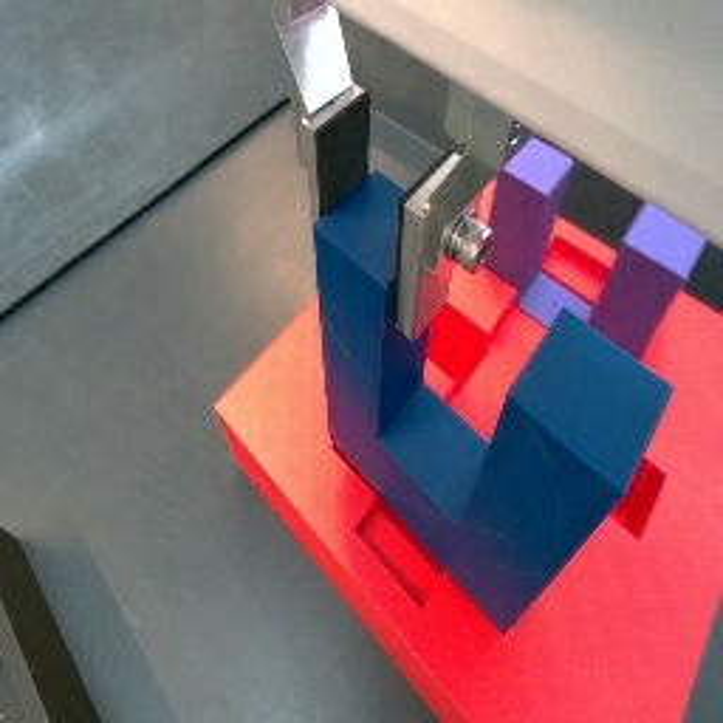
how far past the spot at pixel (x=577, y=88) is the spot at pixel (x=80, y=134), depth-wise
12.4 inches
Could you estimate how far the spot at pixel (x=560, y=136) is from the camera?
2.7 inches
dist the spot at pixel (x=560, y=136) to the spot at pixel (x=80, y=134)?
16.8 inches
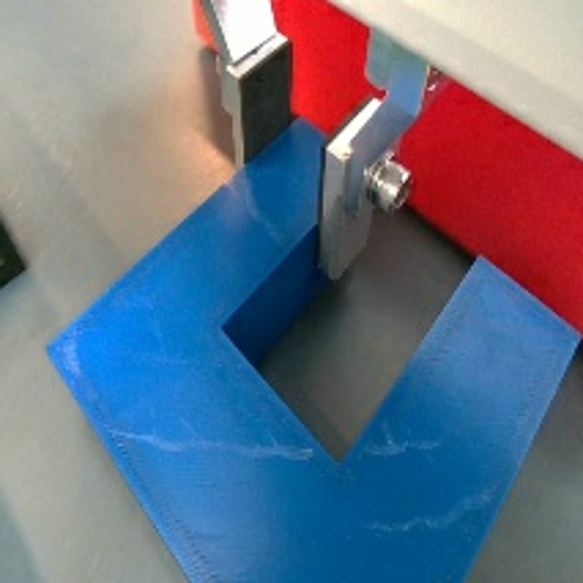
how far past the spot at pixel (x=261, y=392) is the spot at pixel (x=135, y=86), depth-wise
4.0 inches
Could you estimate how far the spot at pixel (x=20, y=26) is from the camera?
9.2 inches
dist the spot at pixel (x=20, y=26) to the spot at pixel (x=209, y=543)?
9.8 inches
